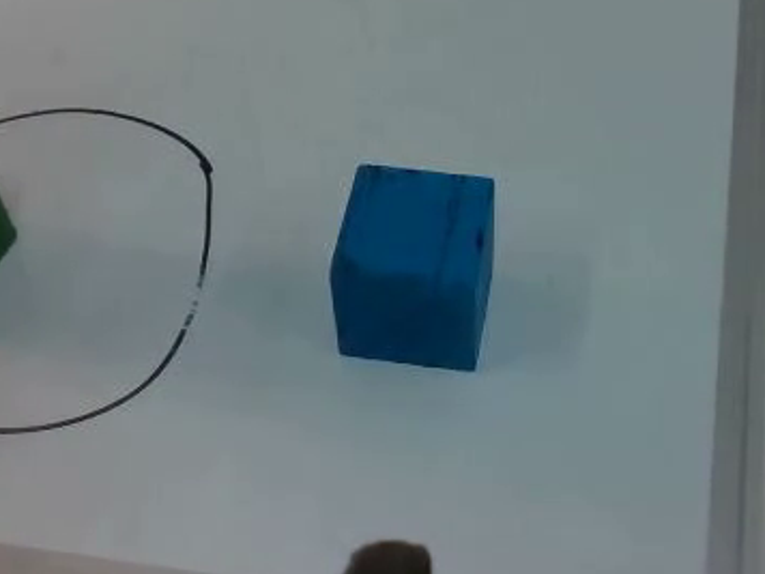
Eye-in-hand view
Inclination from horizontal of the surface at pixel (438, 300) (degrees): 90 degrees
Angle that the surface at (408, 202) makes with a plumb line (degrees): 89 degrees
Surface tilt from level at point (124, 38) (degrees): 0 degrees
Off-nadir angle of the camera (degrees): 40 degrees
